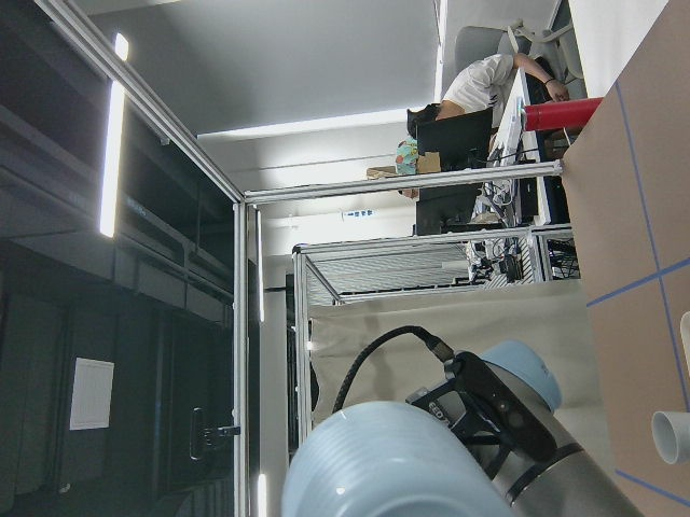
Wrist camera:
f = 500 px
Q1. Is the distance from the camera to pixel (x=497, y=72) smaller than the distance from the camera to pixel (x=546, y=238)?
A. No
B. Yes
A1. A

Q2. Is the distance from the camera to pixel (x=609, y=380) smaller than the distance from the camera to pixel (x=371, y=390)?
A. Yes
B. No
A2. A

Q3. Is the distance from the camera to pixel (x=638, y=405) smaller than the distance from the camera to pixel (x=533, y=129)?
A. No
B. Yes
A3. B

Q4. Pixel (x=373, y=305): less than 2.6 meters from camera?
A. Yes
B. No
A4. A

